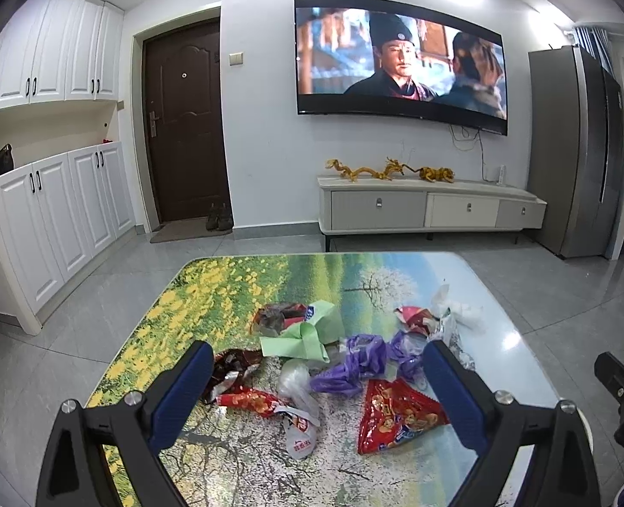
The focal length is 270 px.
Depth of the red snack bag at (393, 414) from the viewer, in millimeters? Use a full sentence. Looking through the camera, the red snack bag at (393, 414) is about 194 millimeters away.
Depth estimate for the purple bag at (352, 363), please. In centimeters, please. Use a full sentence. Seen from the camera, the purple bag at (352, 363) lies at a depth of 25 centimeters.
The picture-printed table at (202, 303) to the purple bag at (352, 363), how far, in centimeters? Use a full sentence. The Euclidean distance from the picture-printed table at (202, 303) to the purple bag at (352, 363) measures 27 centimeters.
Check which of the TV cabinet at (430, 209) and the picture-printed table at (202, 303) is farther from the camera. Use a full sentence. Out of the TV cabinet at (430, 209) and the picture-printed table at (202, 303), the one further from the camera is the TV cabinet.
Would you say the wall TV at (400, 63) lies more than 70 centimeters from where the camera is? Yes
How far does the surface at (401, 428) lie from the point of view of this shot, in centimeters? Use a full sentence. Relative to the camera, the surface at (401, 428) sits at a depth of 17 centimeters.
